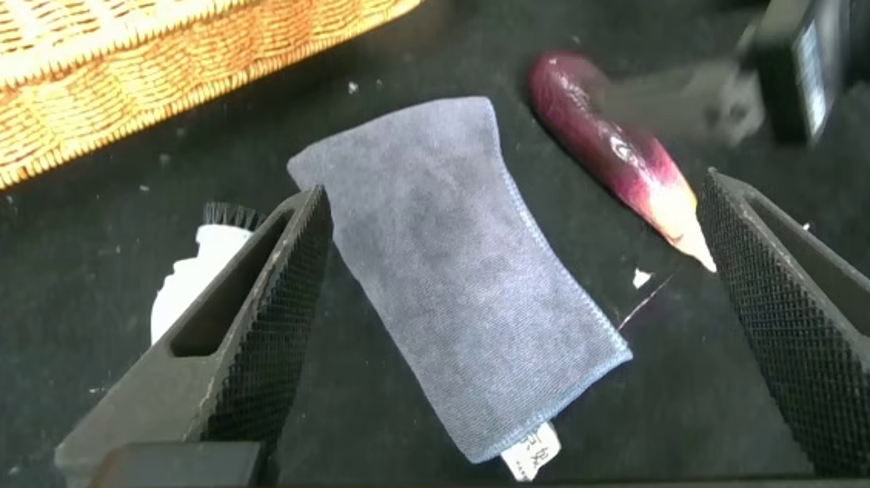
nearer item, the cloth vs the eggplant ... the cloth
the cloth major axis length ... 167 mm
